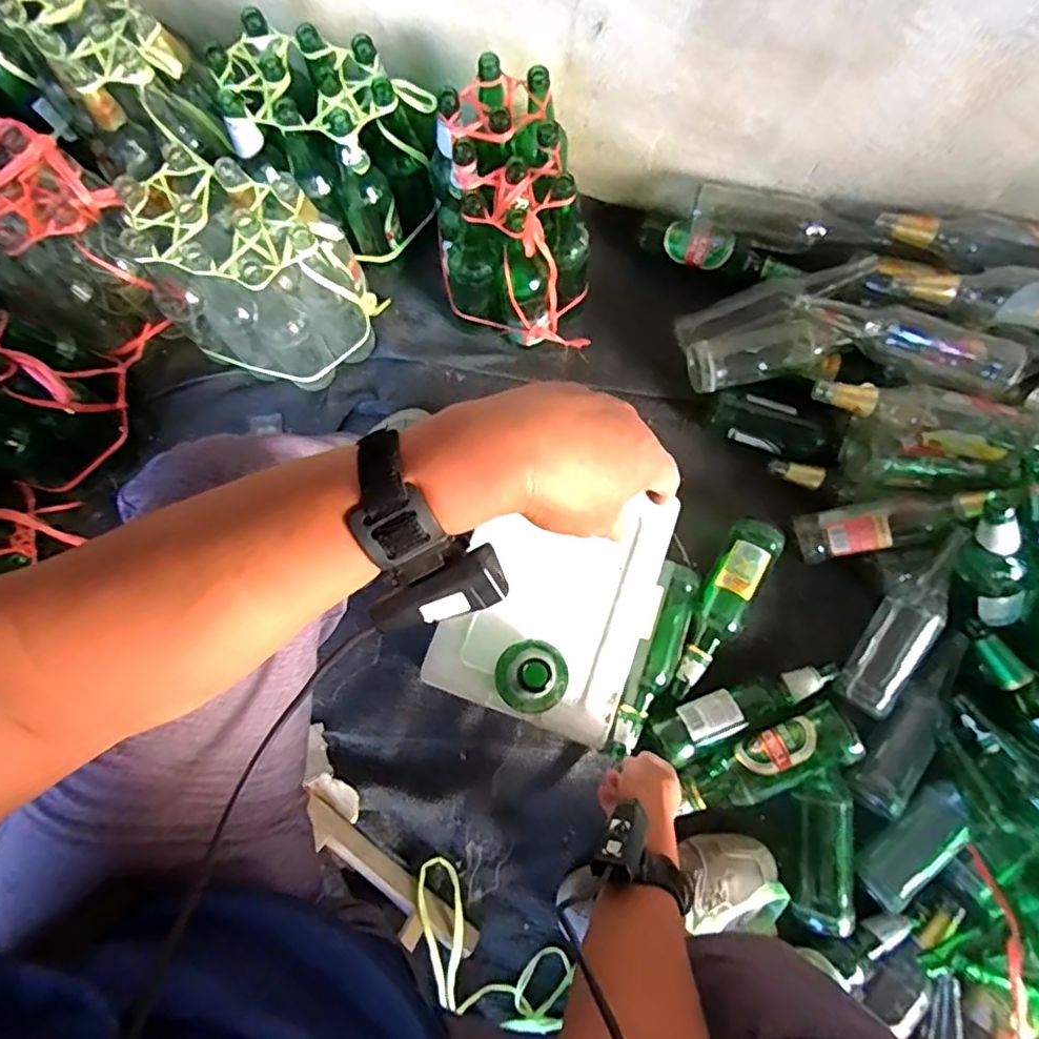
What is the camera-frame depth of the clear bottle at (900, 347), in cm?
79.8
